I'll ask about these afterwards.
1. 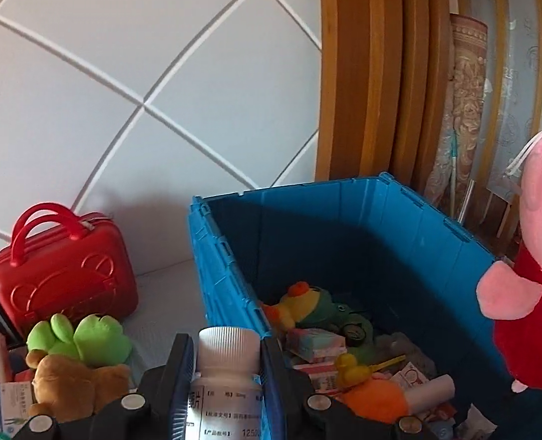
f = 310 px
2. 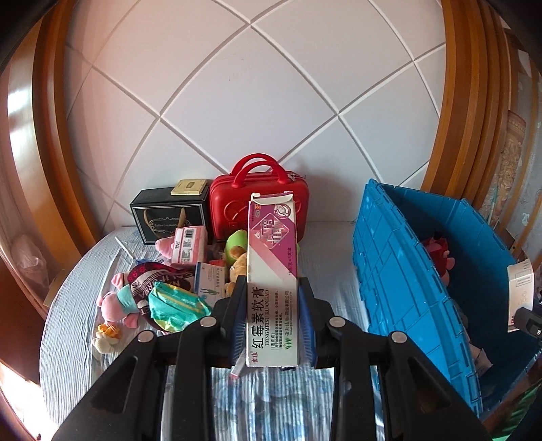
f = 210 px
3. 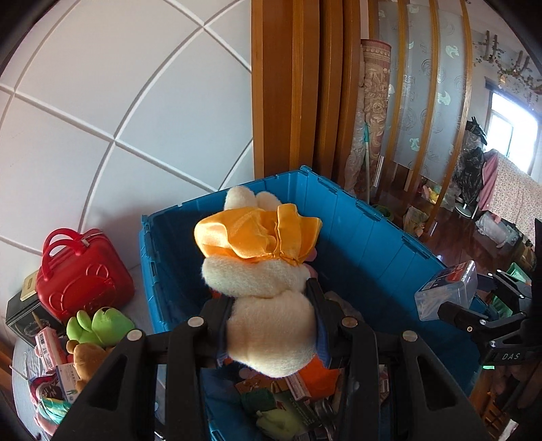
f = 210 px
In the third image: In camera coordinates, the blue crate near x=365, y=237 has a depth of 38.4 cm.
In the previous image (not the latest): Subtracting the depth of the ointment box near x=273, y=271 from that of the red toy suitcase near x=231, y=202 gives 44.2 cm.
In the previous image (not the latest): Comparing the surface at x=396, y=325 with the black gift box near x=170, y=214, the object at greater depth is the black gift box near x=170, y=214.
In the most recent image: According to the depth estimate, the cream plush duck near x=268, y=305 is 8.3 cm from the camera.
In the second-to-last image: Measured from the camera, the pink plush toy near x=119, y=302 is 40.9 cm away.
